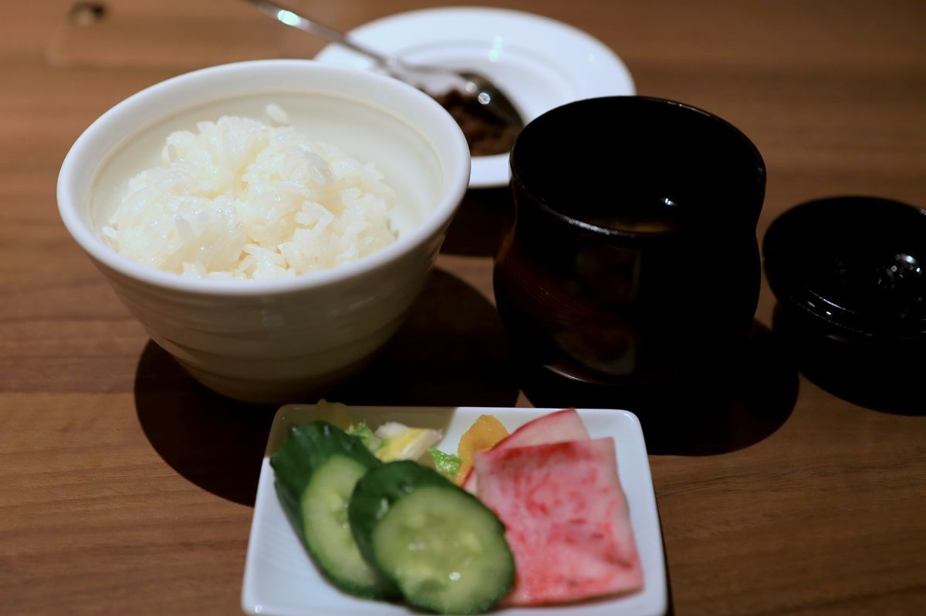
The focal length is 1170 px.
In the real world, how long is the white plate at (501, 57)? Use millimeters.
142 mm
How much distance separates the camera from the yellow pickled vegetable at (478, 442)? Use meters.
0.336 m
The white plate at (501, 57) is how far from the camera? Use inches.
21.3 in
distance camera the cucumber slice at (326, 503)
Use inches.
12.0 in
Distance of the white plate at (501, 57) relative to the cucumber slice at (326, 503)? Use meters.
0.293 m
